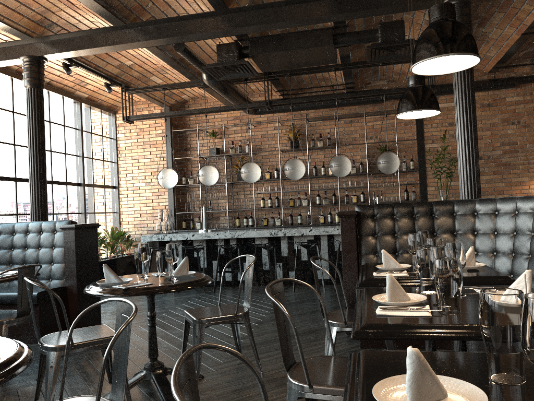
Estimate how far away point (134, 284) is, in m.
2.949
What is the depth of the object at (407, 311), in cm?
183.6
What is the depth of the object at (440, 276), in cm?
192.6
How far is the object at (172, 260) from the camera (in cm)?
310.3
